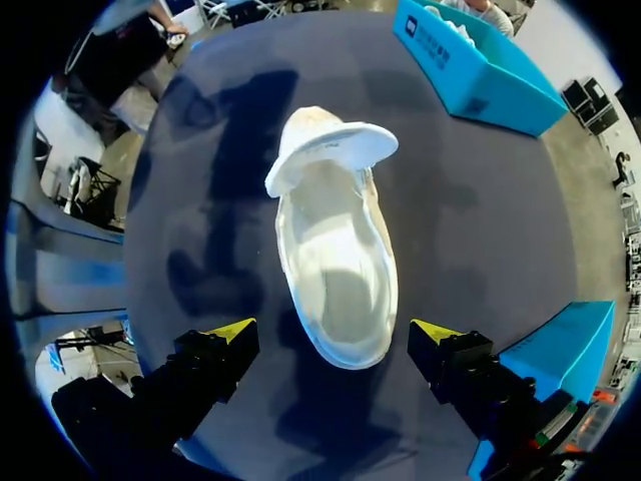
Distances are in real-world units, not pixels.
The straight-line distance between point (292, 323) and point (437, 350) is 19.8 cm.
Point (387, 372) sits 23.0 cm from the camera.
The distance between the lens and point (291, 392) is 22.7 cm.
